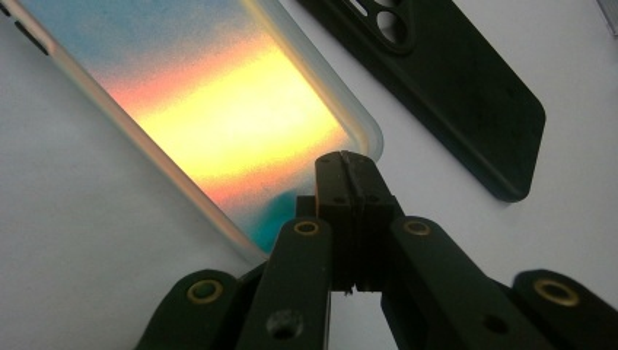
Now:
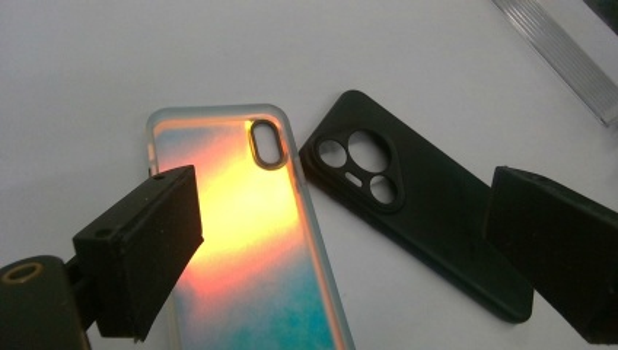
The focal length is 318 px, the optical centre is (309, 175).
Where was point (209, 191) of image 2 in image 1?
out of view
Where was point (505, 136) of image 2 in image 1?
[520, 20]
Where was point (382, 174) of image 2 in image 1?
[392, 11]
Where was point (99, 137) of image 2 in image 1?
out of view
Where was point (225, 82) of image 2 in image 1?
out of view
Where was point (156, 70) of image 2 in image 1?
out of view
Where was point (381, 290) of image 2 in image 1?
[376, 143]
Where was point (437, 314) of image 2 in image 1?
[435, 179]
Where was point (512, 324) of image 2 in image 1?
[506, 203]
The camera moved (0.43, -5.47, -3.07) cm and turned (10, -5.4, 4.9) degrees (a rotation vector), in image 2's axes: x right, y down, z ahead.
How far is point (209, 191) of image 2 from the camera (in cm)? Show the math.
In image 1: out of view, so can't triangulate
Depth by eye ≈ 15.8 cm
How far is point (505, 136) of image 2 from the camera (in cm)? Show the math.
In image 1: (520, 20)
Lens distortion: small
Without the rotation = (520, 20) rotated by (-10, 5.4, -4.9) degrees = (536, 58)
Parallax in y = 58 - 136 = -78 px
Pixels from centre = 58 - 175 = -117 px
Depth = (focal length * move down - pixels from centre * move ahead) / parallax = (318 * (-5.47) - (-117) * (-3.07)) / (-78) = (-1739.46 - 359.19) / (-78) = -2098.65 / (-78) = 26.9 cm
